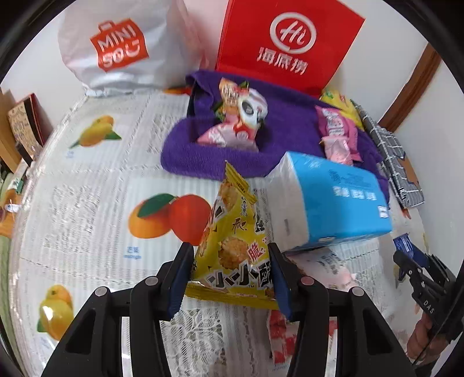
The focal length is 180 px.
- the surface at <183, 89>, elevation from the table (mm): 0
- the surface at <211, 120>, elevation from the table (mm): 25
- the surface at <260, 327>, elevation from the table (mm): 0
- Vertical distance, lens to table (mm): 160
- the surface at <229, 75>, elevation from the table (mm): 34
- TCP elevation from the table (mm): 31
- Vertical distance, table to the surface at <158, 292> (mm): 76
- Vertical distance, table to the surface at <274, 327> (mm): 16
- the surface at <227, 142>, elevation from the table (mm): 32
